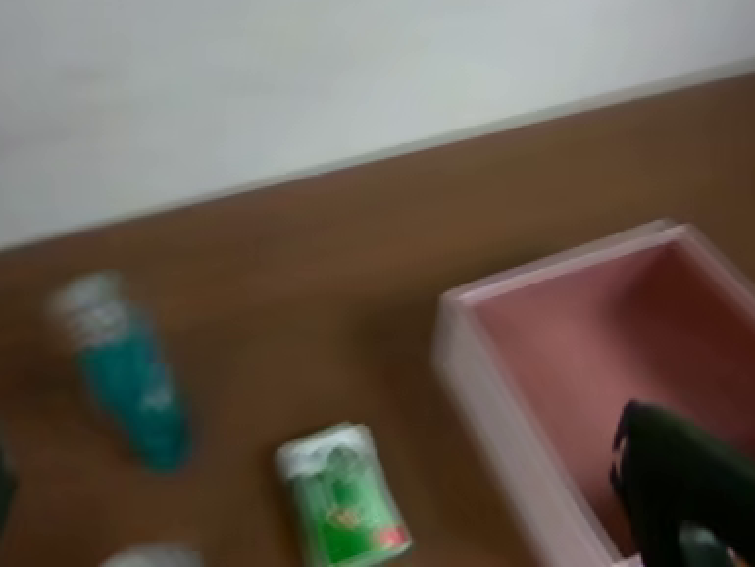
Q1. Seen from the reverse side of a transparent slide of this photo, which side of the green soap packet seen at (353, 530) is the teal bottle seen at (124, 363) on: left or right?
A1. Right.

Q2. If this image were projected onto a thin translucent screen, which side of the teal bottle seen at (124, 363) would the green soap packet seen at (353, 530) seem to be on, left or right, to someone standing beside the projector?
A2. Right.

Q3. Measuring distance in pixels from the image's bottom edge, which of the green soap packet seen at (353, 530) or the teal bottle seen at (124, 363) is closer?
A3. The green soap packet.

Q4. Were the photo printed and hung upside down on a wall, which of the green soap packet seen at (353, 530) or the teal bottle seen at (124, 363) would be seen nearer the floor?
A4. The teal bottle.

